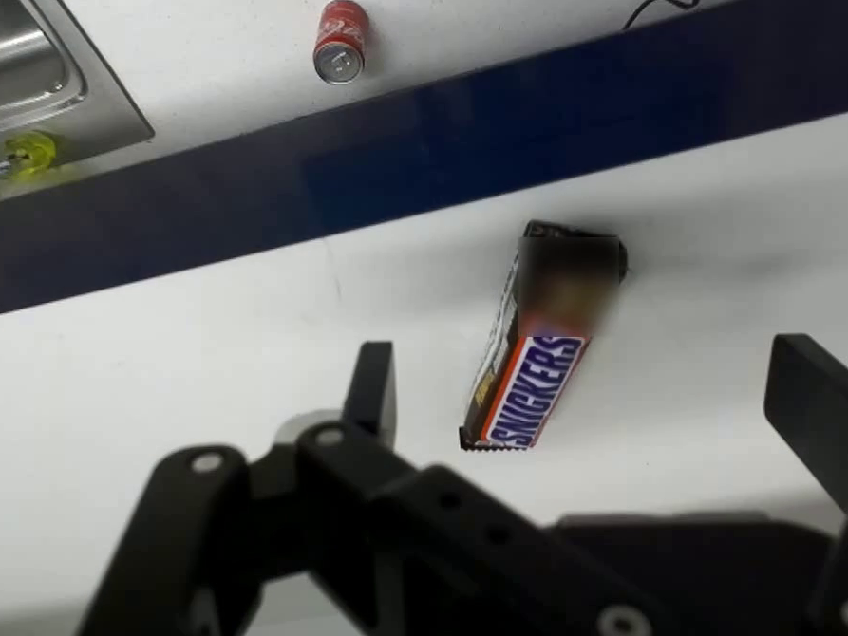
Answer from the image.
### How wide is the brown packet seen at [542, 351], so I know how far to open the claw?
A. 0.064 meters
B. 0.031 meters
B. 0.031 meters

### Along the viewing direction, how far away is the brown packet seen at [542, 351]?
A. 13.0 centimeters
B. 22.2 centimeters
B. 22.2 centimeters

